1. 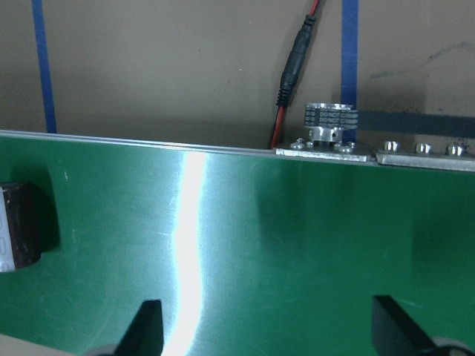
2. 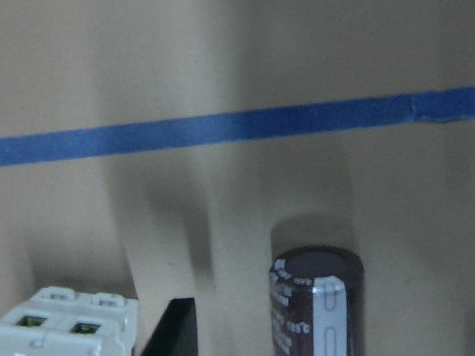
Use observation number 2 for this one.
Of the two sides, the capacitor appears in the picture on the right.
